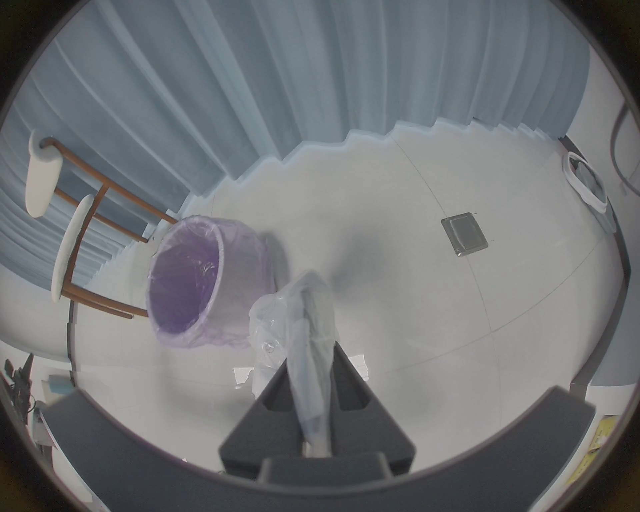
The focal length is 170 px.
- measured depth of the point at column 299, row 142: 0.621m
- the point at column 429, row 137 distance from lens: 0.529m
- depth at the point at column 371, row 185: 0.507m
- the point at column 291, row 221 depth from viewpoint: 0.526m
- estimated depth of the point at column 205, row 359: 0.432m
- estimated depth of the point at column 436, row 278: 0.376m
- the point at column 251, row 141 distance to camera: 0.576m
